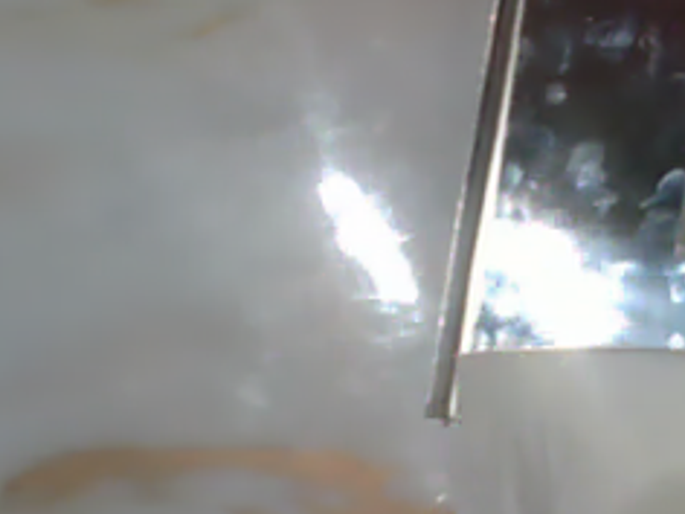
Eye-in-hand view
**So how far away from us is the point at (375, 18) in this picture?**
Looks like 32.4 centimeters.

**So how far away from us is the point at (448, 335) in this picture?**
Looks like 31.4 centimeters.

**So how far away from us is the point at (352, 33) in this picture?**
Looks like 32.5 centimeters.

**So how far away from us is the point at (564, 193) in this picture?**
Looks like 31.1 centimeters.

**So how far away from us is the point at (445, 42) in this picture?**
Looks like 32.2 centimeters.

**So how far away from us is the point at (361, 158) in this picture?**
Looks like 32.1 centimeters.

